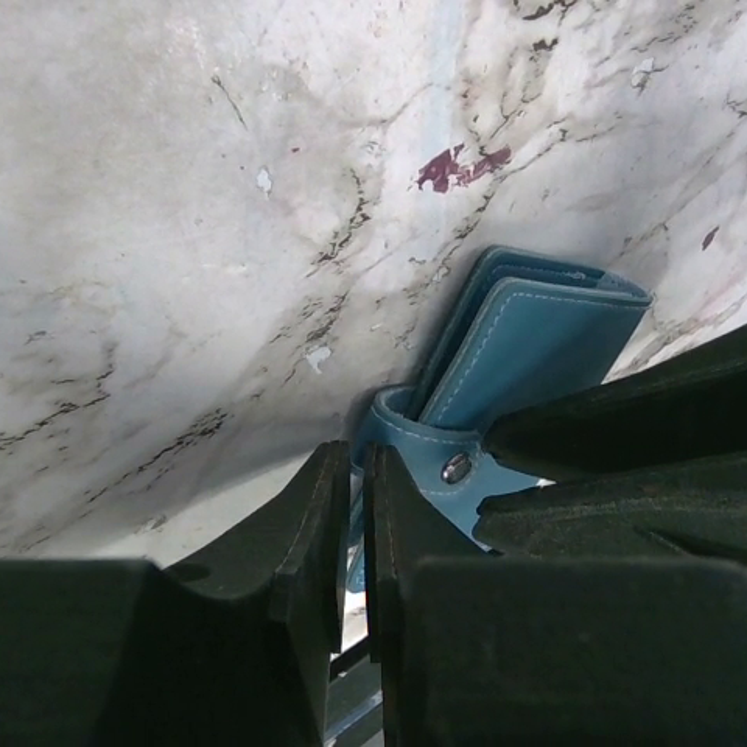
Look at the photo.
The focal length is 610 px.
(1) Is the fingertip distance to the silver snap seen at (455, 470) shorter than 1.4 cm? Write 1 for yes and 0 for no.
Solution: 0
